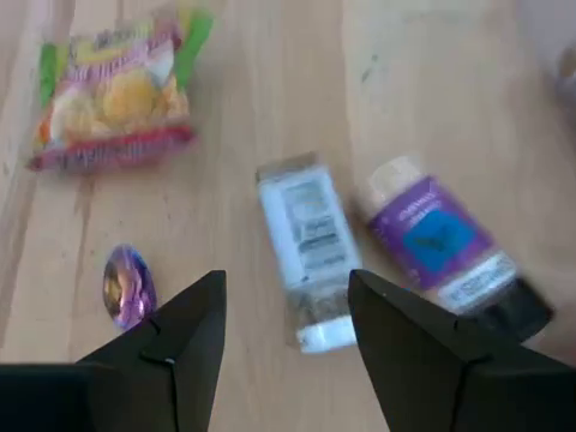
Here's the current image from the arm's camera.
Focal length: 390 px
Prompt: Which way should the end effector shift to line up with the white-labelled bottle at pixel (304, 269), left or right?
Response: right

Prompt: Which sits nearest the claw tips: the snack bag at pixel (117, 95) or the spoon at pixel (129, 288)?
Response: spoon

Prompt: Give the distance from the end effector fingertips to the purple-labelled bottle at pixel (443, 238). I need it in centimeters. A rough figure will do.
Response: 13

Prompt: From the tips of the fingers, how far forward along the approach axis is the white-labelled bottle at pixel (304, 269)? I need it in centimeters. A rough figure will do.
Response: 9

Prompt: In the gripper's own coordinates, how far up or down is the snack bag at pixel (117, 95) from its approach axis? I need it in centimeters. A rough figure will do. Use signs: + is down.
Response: -4

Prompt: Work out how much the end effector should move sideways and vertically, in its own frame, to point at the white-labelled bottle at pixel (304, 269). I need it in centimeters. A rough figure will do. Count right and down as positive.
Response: [2, 4]

